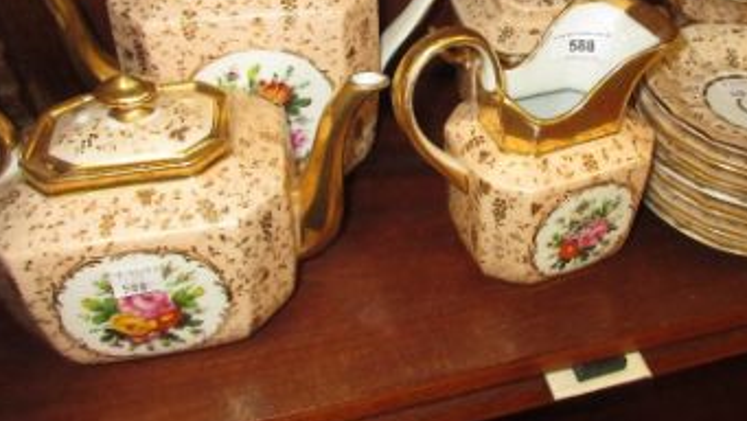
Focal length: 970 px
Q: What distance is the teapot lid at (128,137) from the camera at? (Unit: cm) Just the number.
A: 45.3
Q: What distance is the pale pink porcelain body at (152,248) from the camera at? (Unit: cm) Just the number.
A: 44.3
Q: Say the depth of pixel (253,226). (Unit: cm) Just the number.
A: 45.9
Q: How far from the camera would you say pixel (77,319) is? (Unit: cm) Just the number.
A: 46.2
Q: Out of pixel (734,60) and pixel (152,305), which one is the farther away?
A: pixel (734,60)
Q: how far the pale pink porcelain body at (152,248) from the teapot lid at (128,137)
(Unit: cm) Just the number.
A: 5.4
